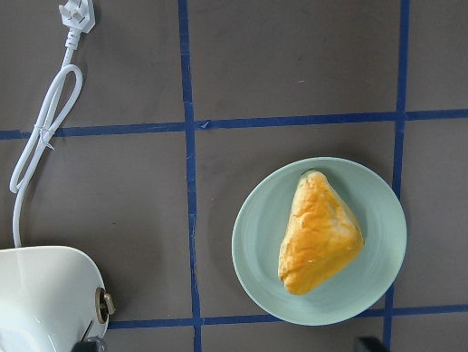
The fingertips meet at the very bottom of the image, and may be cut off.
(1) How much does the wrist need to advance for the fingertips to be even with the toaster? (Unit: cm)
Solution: 20.1 centimeters
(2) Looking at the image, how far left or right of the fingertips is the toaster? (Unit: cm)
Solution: Left by 15.3 centimeters
